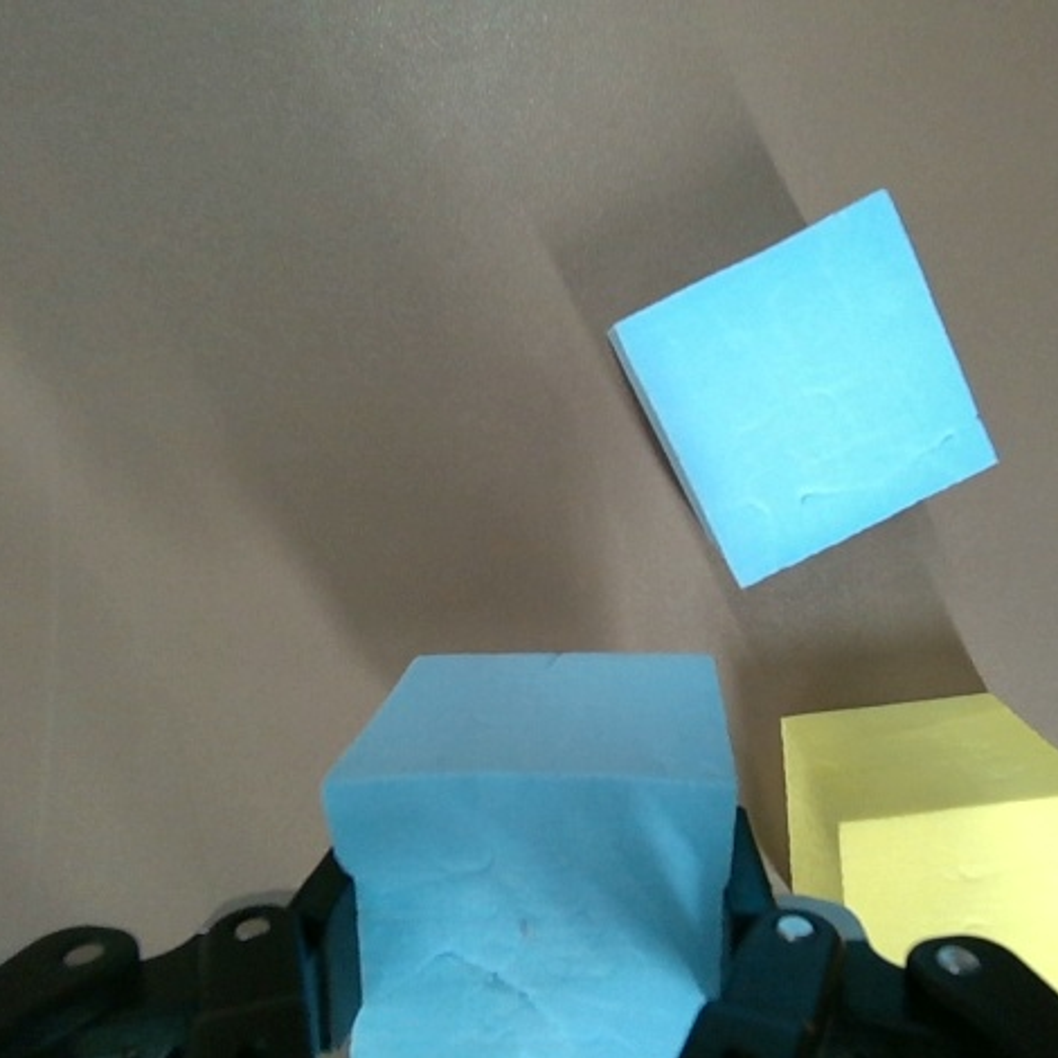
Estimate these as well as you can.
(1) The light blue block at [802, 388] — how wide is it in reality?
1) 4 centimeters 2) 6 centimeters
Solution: 2
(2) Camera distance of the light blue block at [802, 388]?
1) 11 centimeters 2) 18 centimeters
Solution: 2
